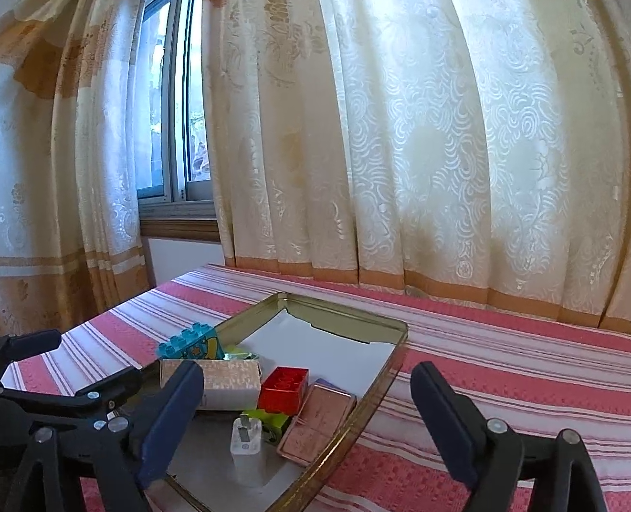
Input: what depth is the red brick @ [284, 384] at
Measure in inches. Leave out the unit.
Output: 8.9
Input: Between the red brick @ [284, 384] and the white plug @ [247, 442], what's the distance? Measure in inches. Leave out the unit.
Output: 2.5
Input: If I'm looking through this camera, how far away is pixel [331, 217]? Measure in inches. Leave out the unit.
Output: 21.2
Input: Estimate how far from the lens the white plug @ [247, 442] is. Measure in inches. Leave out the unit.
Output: 6.8
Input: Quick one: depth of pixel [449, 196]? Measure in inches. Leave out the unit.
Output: 17.0
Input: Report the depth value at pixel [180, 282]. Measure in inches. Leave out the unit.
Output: 23.6
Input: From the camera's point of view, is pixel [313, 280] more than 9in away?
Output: Yes
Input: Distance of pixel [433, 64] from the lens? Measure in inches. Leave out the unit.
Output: 14.8
